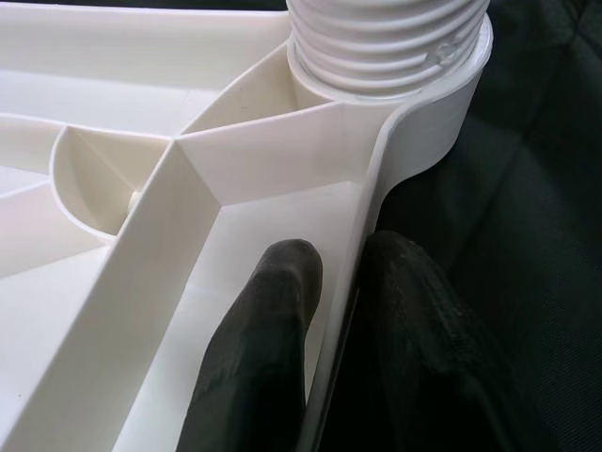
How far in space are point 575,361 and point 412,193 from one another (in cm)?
6.9

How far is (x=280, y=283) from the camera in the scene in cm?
7.1

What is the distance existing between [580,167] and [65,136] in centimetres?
18.2

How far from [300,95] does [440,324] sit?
0.093 metres

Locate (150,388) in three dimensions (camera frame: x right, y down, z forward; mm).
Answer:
(-48, 52, 121)

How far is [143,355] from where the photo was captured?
12.2 centimetres

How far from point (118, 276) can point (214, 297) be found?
0.110ft

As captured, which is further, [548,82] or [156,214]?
[548,82]

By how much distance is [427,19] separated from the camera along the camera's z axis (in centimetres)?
8.9

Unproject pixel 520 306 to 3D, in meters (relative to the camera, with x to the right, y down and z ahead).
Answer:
(0.063, 0.025, 0.111)

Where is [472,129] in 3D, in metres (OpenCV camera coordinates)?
(0.065, -0.035, 0.148)

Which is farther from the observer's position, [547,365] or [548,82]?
[548,82]

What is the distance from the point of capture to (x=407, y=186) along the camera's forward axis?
0.142 metres

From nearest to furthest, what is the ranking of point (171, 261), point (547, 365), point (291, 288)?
point (291, 288), point (547, 365), point (171, 261)

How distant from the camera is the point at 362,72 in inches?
4.10

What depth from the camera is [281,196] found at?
0.146m

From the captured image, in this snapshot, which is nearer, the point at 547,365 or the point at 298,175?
the point at 547,365

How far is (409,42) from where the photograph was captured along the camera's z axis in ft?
0.311

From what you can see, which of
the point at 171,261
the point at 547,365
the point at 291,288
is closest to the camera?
the point at 291,288

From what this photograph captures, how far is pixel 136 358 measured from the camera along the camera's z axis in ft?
0.392

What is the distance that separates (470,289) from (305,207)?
6.1cm

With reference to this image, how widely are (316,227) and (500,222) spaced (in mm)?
61

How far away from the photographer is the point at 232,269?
13.6 centimetres
